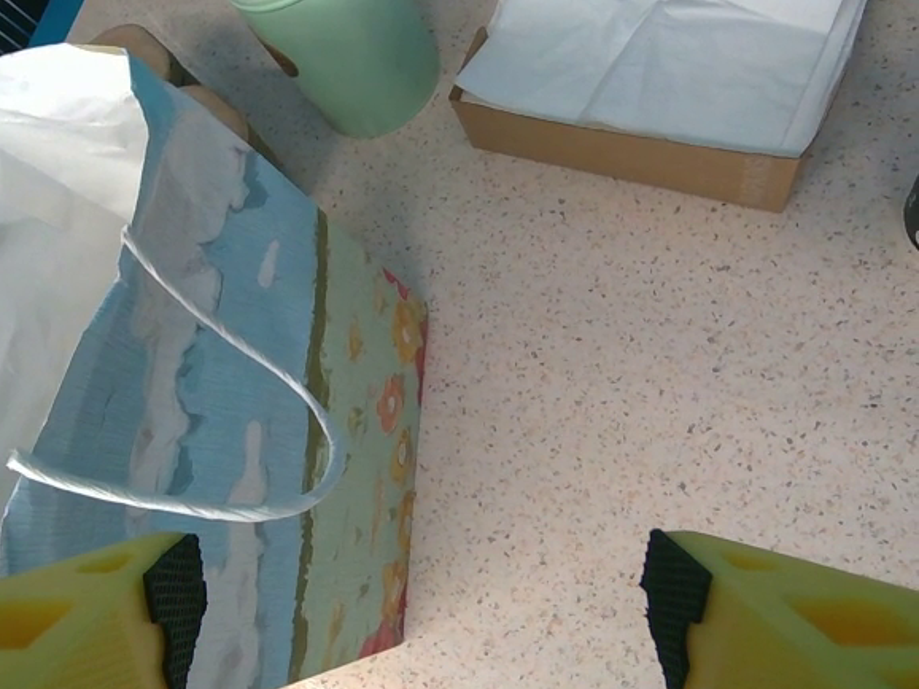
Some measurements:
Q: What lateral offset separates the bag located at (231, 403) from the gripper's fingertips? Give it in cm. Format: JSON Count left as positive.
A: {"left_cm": 6.9}
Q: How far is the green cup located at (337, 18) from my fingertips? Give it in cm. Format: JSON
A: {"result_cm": 37.3}
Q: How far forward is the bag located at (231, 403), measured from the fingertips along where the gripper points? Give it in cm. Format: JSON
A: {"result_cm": 12.7}
